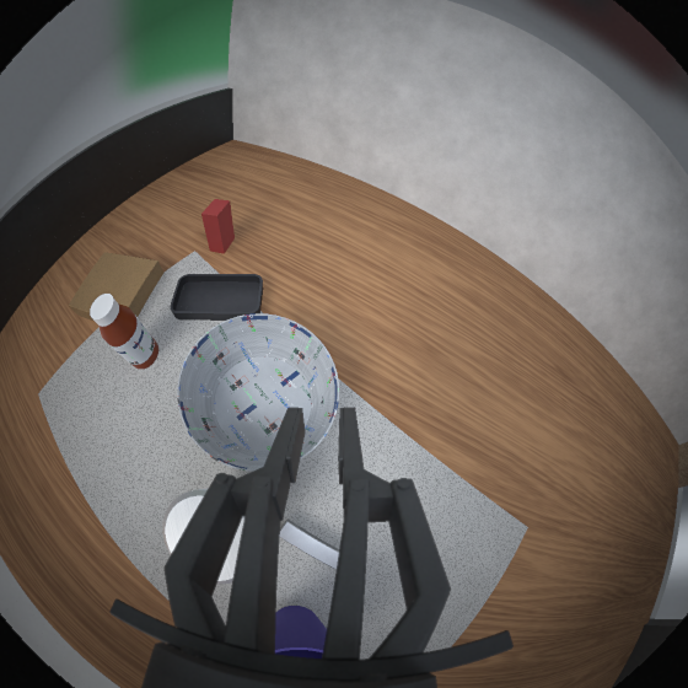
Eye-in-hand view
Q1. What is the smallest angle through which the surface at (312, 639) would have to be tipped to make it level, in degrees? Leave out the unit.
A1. 85

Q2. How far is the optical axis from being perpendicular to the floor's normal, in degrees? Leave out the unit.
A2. 61

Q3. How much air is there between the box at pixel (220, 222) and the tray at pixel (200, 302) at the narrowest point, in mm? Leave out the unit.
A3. 55

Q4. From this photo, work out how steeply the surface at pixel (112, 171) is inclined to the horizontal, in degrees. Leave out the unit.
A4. 90

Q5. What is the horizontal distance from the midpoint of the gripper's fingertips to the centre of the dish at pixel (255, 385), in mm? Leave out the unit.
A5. 67

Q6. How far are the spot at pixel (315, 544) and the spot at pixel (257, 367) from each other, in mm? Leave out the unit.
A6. 199

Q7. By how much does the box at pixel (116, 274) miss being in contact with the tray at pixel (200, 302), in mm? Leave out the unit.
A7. 44

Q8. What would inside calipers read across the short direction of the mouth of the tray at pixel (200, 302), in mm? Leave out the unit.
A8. 58

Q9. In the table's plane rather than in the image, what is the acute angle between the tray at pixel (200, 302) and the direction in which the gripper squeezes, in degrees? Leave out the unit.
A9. 3

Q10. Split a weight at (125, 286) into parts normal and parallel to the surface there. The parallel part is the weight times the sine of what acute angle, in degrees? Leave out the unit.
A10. 0

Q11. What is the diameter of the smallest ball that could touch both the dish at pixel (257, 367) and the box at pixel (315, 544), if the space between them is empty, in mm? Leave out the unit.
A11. 63

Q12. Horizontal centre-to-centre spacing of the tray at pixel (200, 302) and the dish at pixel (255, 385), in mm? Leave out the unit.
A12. 153

